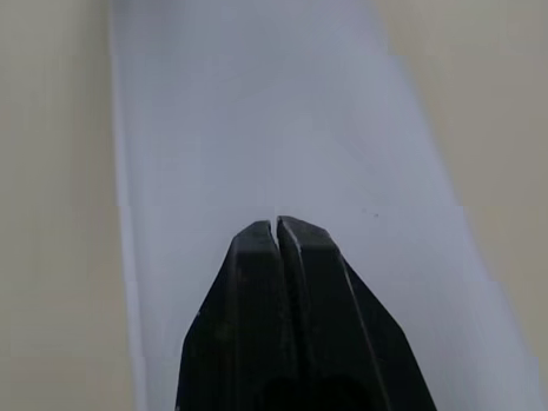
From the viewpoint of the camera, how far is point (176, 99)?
0.121 m

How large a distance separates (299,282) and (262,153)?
2.09 inches

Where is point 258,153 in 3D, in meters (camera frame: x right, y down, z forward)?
(-0.004, -0.013, 0.117)

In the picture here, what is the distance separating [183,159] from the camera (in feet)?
0.373

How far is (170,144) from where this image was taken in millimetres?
115

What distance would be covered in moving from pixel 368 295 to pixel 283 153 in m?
0.055

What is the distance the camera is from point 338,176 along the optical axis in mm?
119

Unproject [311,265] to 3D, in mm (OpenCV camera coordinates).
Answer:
(6, 9, 73)

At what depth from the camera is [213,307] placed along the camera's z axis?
0.222ft

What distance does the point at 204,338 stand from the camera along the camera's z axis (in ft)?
0.210

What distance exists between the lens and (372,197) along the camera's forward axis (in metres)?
0.123

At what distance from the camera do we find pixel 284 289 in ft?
0.232

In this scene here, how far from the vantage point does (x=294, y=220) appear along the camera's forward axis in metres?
0.090

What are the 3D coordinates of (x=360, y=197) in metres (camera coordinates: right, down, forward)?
(0.021, -0.002, 0.119)
